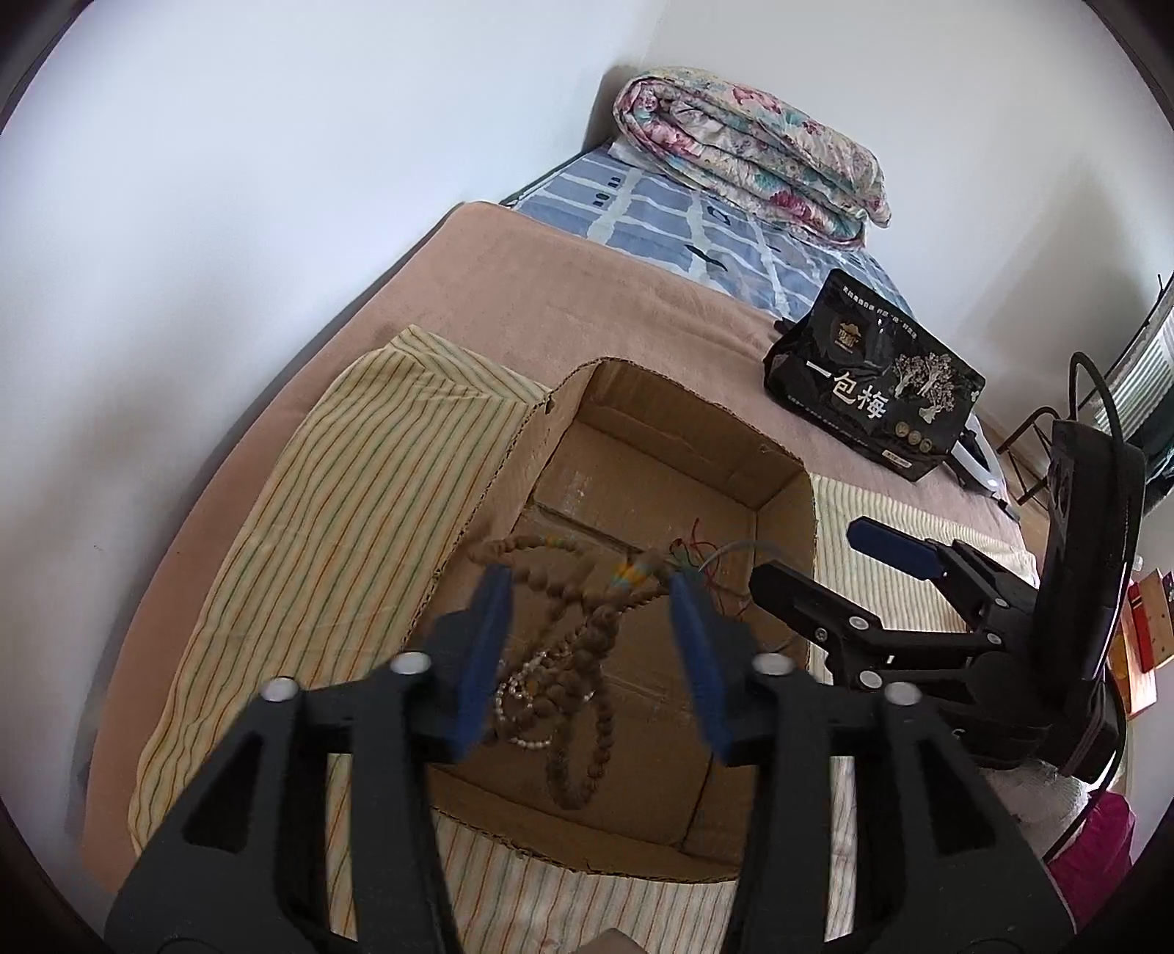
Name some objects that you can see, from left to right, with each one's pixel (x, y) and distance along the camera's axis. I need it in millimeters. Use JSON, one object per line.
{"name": "striped cloth", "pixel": [354, 528], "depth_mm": 228}
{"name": "brown wooden bead bracelet", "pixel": [540, 693], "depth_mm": 200}
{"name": "brown cardboard box", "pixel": [622, 459], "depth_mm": 309}
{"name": "blue plaid sheet", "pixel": [699, 237], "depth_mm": 689}
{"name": "floral rolled quilt", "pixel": [748, 147], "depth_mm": 835}
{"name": "black snack bag", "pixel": [862, 369], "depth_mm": 388}

